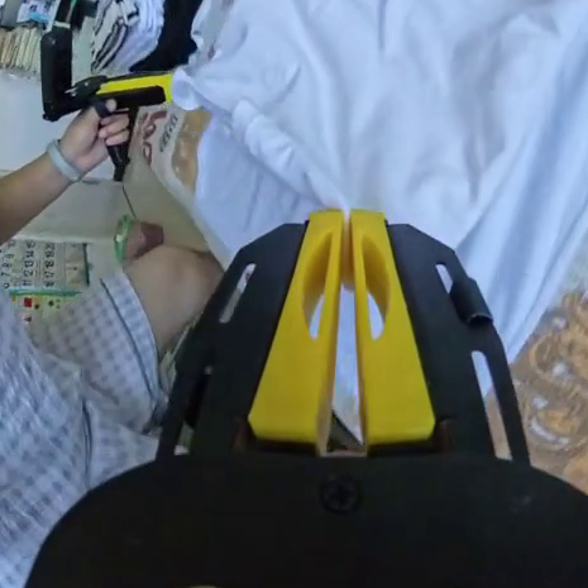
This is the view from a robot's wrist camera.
shallower of the surface at <171, 149> and the surface at <85, 229> - the surface at <171, 149>
the surface at <171, 503> range from camera - 5.2 cm
lens-to-surface at <170, 144> distance - 70.6 cm
farther-by the surface at <152, 153> vs the surface at <545, 42> - 63.0 cm
the surface at <450, 406> depth (from camera) - 6.4 cm
dist the surface at <152, 153> to the surface at <170, 144> - 11.4 cm
